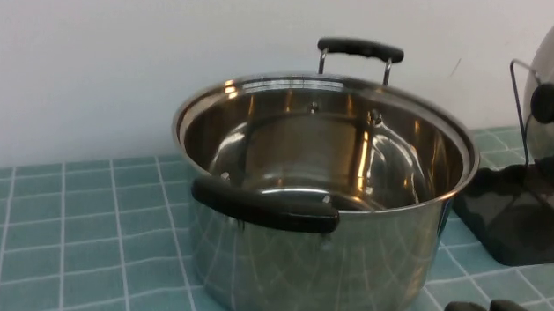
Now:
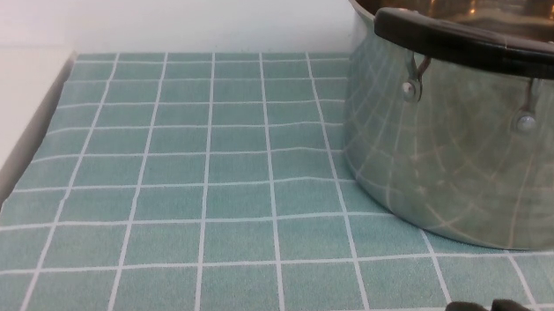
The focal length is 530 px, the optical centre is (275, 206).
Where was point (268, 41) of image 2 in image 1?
[117, 148]
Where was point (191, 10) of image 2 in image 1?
[37, 125]
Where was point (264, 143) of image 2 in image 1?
[118, 257]
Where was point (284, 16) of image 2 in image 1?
[130, 125]
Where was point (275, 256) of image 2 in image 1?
out of view
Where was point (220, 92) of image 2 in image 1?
[72, 206]
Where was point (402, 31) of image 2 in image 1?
[213, 195]
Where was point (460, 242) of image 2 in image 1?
out of view
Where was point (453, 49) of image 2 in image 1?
[253, 210]
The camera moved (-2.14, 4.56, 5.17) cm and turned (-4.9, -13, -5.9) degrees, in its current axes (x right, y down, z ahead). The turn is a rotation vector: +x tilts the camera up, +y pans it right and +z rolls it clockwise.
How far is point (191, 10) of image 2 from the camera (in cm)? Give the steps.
Same point in image 1: (37, 125)
Lens distortion: small
Without the rotation = (37, 125) rotated by (4.9, 13, 5.9) degrees = (178, 68)
Shift in y = 68 - 10 = 58 px
Pixels from centre = 68 - 206 = -138 px
Depth = (focal length · move down - pixels from centre · move ahead) / shift = (530 · 4.56 - (-138) · 5.17) / 58 = (2416.8 - (-713.46)) / 58 = 3130.26 / 58 = 54.0 cm
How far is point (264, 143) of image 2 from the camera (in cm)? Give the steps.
Same point in image 1: (118, 257)
Lens distortion: small
Without the rotation = (118, 257) rotated by (4.9, 13, 5.9) degrees = (241, 201)
Shift in y = 201 - 143 = 58 px
Pixels from centre = 201 - 206 = -5 px
Depth = (focal length · move down - pixels from centre · move ahead) / shift = (530 · 4.56 - (-5) · 5.17) / 58 = (2416.8 - (-25.85)) / 58 = 2442.65 / 58 = 42.1 cm
